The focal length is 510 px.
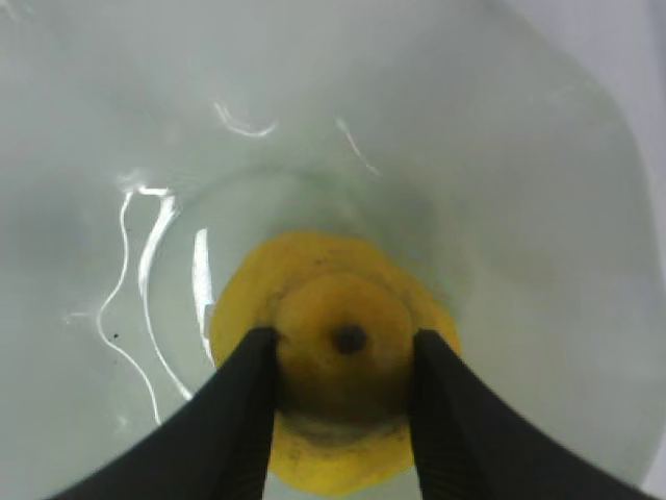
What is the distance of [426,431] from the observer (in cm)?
10.3

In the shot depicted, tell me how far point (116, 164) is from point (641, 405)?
20.7 cm

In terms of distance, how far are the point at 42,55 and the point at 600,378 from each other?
209mm

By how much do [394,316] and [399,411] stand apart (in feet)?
0.066

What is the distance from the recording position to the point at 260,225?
0.184 metres

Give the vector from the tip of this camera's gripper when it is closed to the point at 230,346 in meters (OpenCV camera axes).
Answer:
(-0.029, -0.002, 0.012)

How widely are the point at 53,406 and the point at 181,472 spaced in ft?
0.383

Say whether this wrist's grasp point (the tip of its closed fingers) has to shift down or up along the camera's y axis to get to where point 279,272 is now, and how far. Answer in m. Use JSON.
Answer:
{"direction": "up", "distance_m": 0.022}

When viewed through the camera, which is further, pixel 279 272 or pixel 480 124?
pixel 480 124

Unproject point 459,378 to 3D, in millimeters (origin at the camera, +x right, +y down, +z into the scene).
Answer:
(23, 27, 94)

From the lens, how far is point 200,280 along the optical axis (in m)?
0.184

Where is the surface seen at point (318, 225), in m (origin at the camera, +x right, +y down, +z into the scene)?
(-0.005, -0.003, 0.185)

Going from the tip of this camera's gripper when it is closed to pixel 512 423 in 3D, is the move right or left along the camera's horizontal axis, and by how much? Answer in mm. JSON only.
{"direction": "right", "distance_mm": 26}

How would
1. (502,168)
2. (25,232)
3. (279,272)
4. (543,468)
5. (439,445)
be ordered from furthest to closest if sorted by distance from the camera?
(502,168), (25,232), (279,272), (439,445), (543,468)

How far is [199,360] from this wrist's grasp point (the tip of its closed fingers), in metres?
0.084

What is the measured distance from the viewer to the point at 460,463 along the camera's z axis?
0.264 feet

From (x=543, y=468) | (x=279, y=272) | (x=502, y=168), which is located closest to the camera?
(x=543, y=468)

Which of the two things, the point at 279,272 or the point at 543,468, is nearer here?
the point at 543,468

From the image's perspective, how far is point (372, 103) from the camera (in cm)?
17.6

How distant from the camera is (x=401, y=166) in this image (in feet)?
0.603

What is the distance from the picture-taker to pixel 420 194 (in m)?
0.185

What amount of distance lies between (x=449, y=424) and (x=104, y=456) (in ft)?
0.424

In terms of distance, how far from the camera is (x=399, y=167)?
0.184 meters

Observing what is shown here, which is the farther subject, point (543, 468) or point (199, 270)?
point (199, 270)

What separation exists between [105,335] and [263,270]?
8.0 cm

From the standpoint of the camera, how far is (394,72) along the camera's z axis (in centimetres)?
16.5

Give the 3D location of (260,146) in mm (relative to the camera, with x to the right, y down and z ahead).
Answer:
(-26, -31, 183)
